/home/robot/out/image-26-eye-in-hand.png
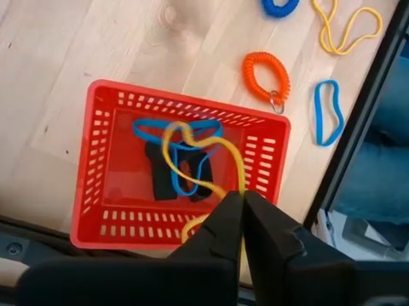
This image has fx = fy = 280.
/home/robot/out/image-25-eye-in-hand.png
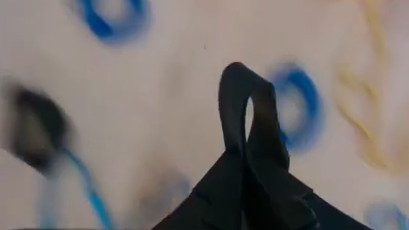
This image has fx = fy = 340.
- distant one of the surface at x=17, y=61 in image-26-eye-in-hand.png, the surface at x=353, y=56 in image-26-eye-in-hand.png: the surface at x=353, y=56 in image-26-eye-in-hand.png
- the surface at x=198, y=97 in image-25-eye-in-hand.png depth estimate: 235 mm
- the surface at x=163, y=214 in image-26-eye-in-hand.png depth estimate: 247 mm
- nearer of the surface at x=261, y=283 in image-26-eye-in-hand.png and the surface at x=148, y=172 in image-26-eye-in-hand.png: the surface at x=261, y=283 in image-26-eye-in-hand.png
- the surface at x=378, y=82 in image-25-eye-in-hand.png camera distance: 252 mm
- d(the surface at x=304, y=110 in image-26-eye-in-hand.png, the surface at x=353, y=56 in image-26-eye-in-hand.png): 88 mm
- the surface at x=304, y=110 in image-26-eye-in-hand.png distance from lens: 294 mm
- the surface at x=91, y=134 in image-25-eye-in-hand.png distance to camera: 226 mm
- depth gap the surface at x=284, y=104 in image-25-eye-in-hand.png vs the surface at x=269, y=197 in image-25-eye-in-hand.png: 169 mm
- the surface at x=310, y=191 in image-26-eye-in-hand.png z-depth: 309 mm
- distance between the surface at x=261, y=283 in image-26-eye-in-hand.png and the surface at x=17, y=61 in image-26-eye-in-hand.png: 233 mm
